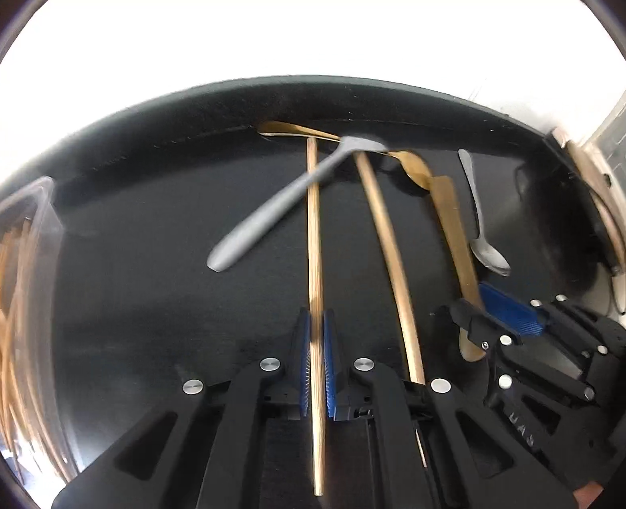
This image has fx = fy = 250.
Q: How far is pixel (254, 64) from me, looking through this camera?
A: 17 cm or so.
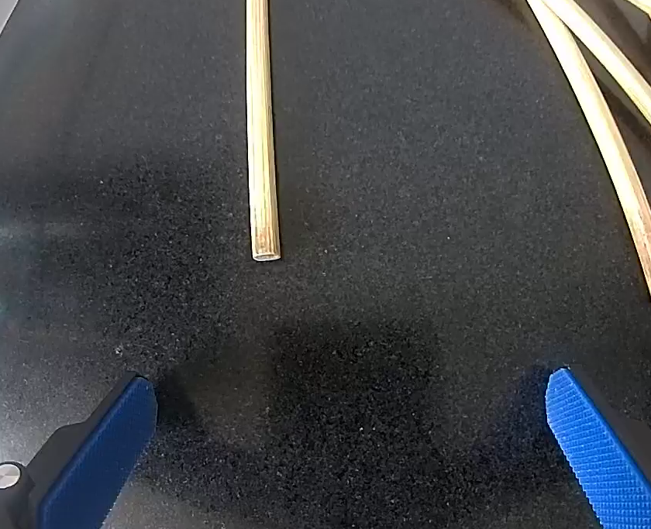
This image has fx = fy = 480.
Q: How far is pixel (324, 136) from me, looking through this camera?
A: 13 cm or so.
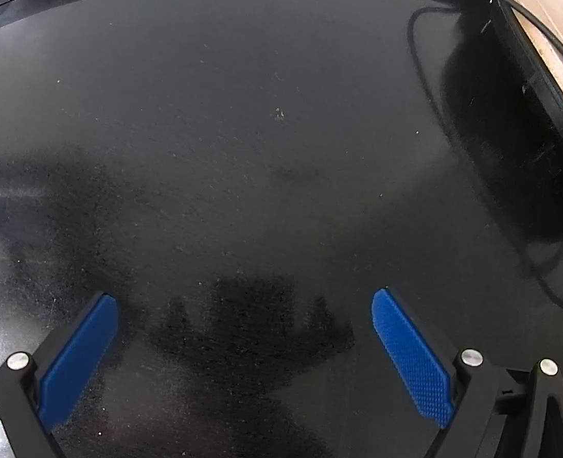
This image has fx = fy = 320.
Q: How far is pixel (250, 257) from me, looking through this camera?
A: 16 cm or so.
